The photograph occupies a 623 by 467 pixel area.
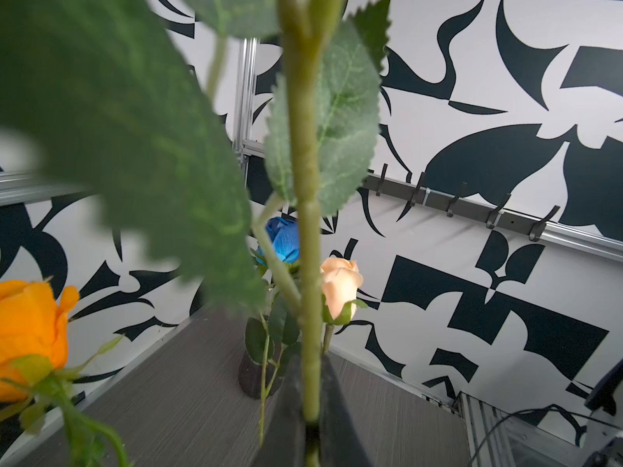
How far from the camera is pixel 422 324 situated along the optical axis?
0.683 meters

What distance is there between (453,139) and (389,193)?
162 millimetres

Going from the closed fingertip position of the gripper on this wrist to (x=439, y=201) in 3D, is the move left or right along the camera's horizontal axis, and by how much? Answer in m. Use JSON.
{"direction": "right", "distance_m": 0.274}

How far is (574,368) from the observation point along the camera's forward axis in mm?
585

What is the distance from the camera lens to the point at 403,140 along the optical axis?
576 millimetres

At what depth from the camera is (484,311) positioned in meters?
0.616

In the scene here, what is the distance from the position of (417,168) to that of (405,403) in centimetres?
52.1

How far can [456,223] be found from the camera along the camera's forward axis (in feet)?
1.917

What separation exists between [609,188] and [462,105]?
29.1 centimetres

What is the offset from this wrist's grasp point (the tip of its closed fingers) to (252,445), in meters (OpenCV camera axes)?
(-0.108, 0.323, 0.405)

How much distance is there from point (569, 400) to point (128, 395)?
0.954 metres

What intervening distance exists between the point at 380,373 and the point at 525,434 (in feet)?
1.095

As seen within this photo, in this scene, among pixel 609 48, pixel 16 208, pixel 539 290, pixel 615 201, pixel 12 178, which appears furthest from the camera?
pixel 539 290

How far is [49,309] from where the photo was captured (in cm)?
15.8

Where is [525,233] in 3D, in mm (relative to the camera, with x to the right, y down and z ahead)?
(417, -1, 516)

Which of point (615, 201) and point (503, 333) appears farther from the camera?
point (503, 333)

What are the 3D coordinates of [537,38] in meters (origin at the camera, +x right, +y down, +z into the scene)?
(0.397, -0.321, 0.450)

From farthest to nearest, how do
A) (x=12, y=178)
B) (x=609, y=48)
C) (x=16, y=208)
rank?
(x=609, y=48)
(x=16, y=208)
(x=12, y=178)

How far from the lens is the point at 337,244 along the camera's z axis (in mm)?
707

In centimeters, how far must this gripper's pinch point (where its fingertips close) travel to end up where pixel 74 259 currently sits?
52.8

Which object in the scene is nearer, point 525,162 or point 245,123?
point 525,162

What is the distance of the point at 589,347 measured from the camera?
0.563 meters

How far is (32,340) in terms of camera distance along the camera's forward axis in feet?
0.478

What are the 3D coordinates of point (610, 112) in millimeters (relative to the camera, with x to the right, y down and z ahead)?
(514, -194, 445)

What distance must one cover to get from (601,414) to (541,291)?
0.673 feet

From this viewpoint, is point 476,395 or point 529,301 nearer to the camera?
point 529,301

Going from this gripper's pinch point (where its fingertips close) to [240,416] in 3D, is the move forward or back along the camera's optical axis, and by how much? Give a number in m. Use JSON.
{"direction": "forward", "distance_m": 0.443}
